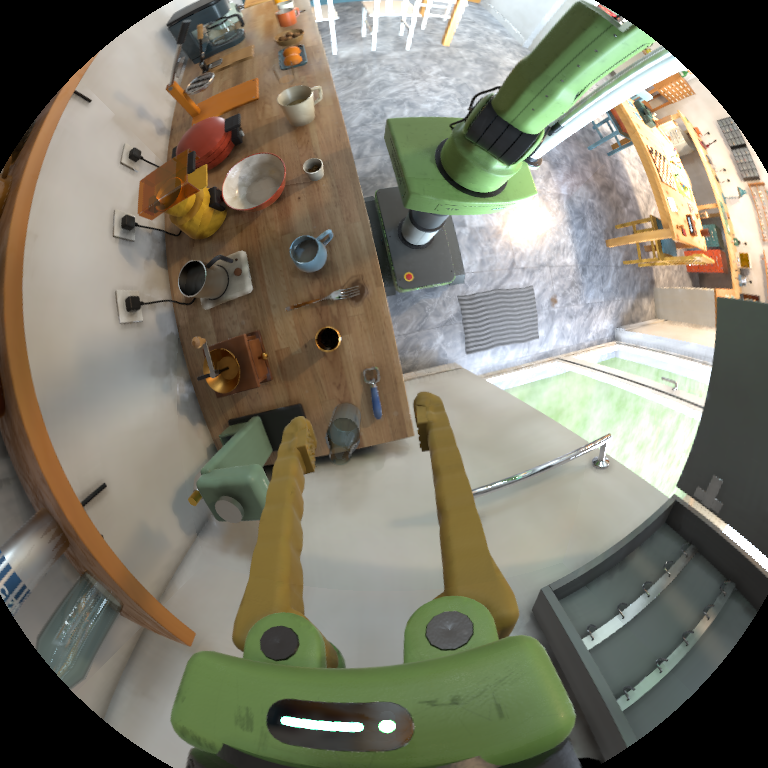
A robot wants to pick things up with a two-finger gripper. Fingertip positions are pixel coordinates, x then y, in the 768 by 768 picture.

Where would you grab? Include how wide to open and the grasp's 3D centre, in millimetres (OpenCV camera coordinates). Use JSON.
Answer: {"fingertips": [[319, 325], [335, 352]], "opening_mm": 78, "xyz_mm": [-138, -110, 630]}

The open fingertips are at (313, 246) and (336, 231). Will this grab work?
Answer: Yes

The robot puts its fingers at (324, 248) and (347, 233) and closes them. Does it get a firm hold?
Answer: No

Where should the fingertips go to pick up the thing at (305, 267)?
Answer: [[309, 247], [332, 259]]

